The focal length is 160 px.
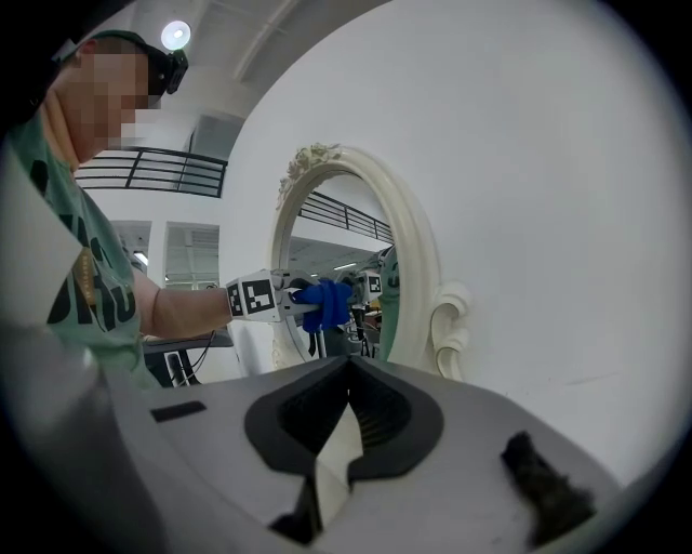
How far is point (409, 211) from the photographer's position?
22.1 centimetres

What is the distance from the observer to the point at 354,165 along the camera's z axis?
0.285 metres

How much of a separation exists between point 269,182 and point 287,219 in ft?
1.007

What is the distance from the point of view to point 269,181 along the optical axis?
0.642 metres

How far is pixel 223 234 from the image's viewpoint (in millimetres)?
1610

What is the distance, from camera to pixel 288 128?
1.828 ft

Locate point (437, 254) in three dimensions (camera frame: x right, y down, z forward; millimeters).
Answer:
(136, -31, 228)

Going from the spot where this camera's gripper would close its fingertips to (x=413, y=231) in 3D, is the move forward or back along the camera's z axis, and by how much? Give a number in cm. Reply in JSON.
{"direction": "forward", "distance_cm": 11.1}

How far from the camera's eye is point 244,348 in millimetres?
995

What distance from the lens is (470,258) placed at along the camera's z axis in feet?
0.647

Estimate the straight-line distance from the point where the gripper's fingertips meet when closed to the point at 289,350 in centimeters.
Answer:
48.0

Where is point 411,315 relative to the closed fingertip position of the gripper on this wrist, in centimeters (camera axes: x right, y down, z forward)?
(9.8, 0.4, 11.5)

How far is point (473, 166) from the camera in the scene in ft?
0.587

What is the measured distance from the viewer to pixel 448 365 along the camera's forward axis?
196 mm

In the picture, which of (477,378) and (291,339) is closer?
(477,378)

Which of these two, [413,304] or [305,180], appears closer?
[413,304]

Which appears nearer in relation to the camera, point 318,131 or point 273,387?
point 273,387

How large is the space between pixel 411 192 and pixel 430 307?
185mm

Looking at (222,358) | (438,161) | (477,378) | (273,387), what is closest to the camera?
(273,387)

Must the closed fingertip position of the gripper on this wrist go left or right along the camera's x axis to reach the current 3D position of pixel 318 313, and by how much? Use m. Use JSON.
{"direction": "left", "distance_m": 0.060}

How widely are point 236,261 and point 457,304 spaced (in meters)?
1.298

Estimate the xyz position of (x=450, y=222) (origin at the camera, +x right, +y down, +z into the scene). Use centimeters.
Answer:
(15.2, -7.9, 21.2)

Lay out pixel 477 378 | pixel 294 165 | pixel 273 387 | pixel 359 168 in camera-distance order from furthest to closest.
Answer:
pixel 294 165
pixel 359 168
pixel 477 378
pixel 273 387

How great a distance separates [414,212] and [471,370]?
0.833ft

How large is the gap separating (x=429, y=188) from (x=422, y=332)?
0.725 feet

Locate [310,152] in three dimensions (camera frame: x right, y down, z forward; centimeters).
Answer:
(-9.3, -31.5, 35.3)

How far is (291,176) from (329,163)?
0.514 ft
